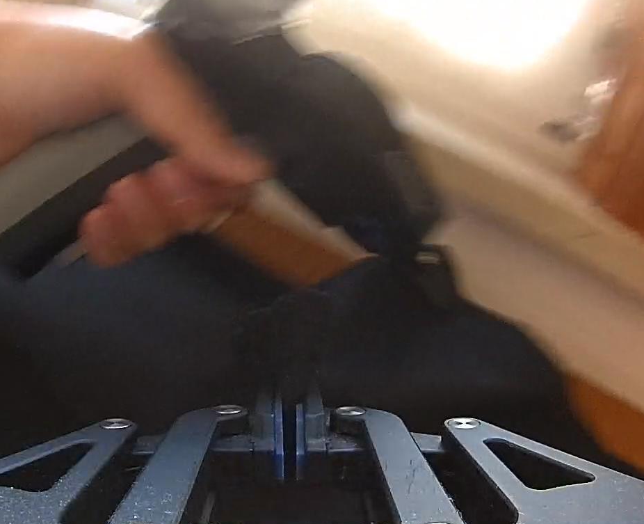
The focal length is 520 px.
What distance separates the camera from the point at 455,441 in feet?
0.281

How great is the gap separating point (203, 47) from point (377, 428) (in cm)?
13.2

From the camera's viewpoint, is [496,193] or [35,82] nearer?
[35,82]

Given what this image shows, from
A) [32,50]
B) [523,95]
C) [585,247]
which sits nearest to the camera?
[32,50]

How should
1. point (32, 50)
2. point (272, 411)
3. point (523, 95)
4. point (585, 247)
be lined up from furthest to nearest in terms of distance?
point (523, 95) → point (585, 247) → point (32, 50) → point (272, 411)

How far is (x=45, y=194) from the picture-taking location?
17.3 cm

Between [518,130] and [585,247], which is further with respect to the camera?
[518,130]

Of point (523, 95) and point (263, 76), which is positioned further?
point (523, 95)

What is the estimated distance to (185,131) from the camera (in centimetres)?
16.7

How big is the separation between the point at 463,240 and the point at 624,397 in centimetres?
17.7

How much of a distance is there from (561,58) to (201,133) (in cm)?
34.3

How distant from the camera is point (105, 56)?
6.39 inches

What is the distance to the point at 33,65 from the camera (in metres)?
0.160

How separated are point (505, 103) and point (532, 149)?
4.4cm

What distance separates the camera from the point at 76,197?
0.177 meters

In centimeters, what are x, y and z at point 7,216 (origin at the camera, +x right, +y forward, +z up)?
(-11.8, 17.1, 1.8)

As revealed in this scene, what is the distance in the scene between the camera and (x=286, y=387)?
0.344 ft

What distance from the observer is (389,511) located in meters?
0.065

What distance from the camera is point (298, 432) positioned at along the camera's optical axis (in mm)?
99

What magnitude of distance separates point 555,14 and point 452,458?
1.394 ft

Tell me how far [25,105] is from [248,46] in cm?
8.5

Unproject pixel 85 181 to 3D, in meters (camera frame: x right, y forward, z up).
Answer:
(-0.086, 0.176, 0.030)

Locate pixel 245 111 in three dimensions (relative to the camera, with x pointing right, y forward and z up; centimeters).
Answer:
(-2.5, 16.9, 5.0)
